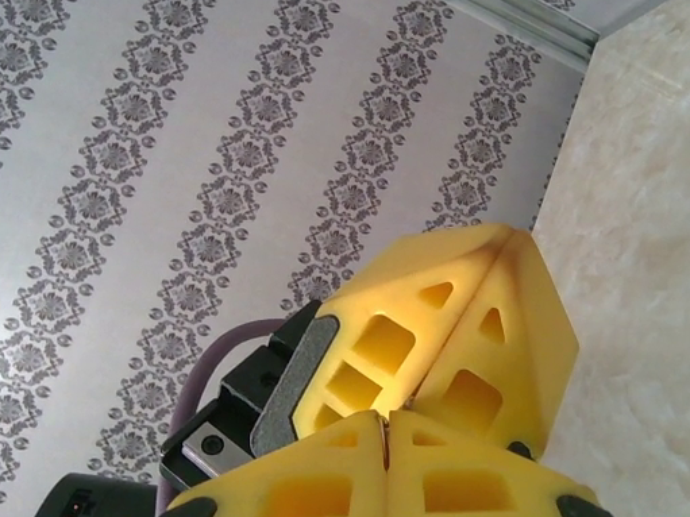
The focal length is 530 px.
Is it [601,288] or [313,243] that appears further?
[313,243]

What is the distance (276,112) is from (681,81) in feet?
1.399

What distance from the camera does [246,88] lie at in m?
0.632

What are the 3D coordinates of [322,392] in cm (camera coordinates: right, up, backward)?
(-0.5, -2.7, -11.0)

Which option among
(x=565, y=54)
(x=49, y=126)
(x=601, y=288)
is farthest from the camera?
(x=565, y=54)

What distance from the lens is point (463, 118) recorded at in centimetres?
67.3

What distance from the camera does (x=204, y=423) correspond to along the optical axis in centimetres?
15.7

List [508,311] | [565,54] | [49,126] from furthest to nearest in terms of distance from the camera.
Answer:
[565,54], [49,126], [508,311]

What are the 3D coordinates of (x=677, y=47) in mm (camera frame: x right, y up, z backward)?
(304, 193, -457)

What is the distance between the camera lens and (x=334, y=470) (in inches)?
2.84

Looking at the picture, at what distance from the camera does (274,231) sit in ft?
2.105

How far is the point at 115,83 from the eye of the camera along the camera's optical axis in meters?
0.608

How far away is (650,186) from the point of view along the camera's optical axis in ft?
1.407

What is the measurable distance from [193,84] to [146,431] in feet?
1.321

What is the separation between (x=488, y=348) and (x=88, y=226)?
602 millimetres

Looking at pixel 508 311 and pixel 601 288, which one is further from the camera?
pixel 601 288

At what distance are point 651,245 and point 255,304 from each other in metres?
0.425

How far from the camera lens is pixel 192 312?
0.629 meters

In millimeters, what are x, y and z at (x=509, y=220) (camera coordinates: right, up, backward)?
(217, 50, -686)

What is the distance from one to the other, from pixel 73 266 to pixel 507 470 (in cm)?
62.7

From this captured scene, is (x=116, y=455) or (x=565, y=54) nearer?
(x=116, y=455)

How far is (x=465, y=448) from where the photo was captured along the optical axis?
3.00 inches

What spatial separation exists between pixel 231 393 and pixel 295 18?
0.583 metres
